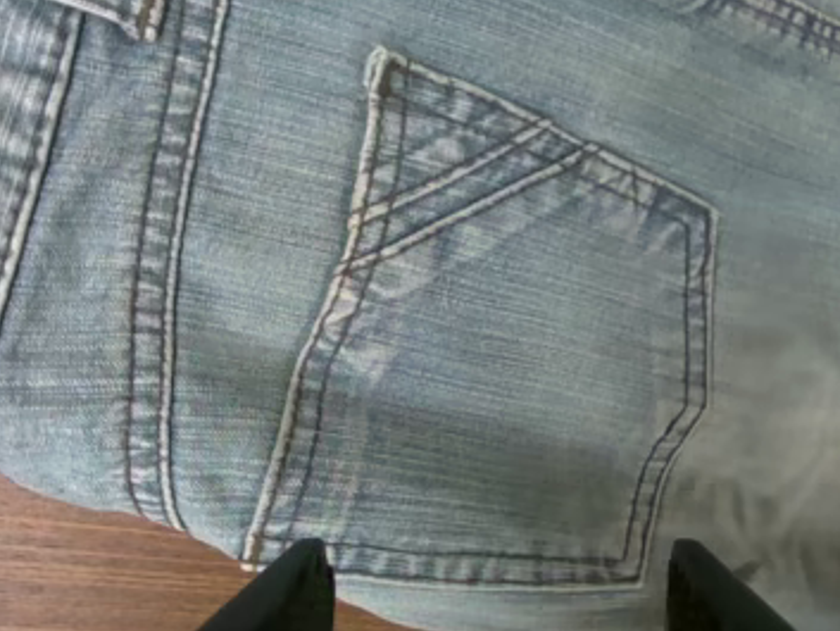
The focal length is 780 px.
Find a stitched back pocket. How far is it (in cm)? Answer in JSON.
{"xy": [496, 396], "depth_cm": 22.4}
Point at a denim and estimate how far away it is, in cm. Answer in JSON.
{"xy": [465, 222], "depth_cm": 21.3}
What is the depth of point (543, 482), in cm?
23.4
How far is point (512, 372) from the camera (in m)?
0.224
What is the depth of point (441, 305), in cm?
21.5
